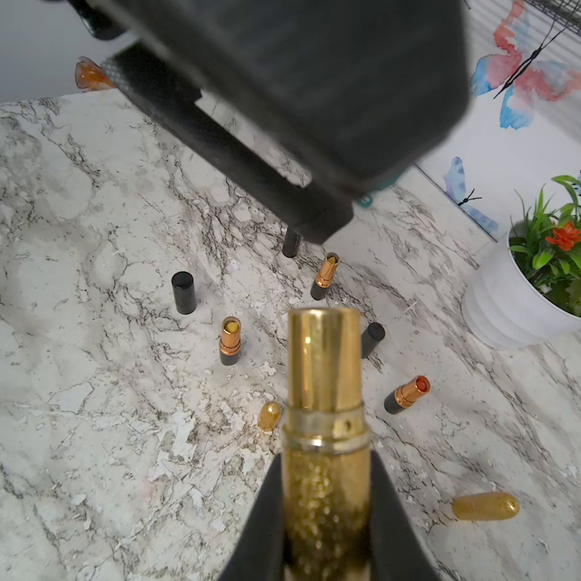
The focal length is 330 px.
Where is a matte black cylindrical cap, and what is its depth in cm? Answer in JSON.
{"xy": [183, 281], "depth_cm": 31.1}
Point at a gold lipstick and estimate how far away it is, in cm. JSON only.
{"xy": [326, 431], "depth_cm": 6.8}
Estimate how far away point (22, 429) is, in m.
0.26
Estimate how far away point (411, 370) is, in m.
0.38
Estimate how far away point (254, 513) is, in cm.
7.2
